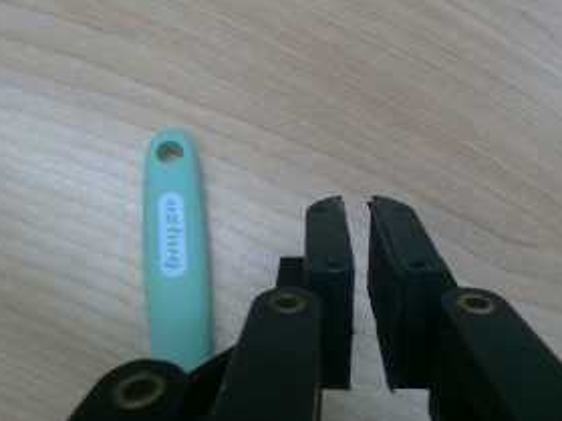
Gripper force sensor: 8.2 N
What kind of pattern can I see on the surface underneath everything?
The surface has a light wood-grain pattern with fine, wavy lines.
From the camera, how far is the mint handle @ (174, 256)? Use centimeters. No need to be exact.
12 cm.
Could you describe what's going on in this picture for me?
A black two-jaw gripper is reaching in from the bottom of the view over a light wooden surface. To its left lies a mint-green handle with a rounded end, a hole near the top and a pale label. The rest of the surface in view is empty.
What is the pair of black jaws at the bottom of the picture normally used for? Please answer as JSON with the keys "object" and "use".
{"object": "black gripper jaws", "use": "grasping and holding objects"}
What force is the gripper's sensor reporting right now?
The gripper force sensor is reporting 8.2 N.
